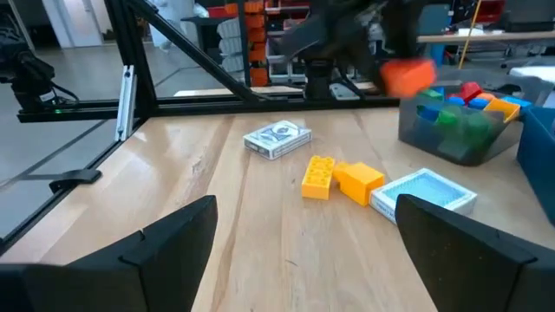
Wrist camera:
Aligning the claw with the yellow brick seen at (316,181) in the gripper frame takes 3 cm to the right and 8 cm down.
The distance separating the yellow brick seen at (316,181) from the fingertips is 22 cm.
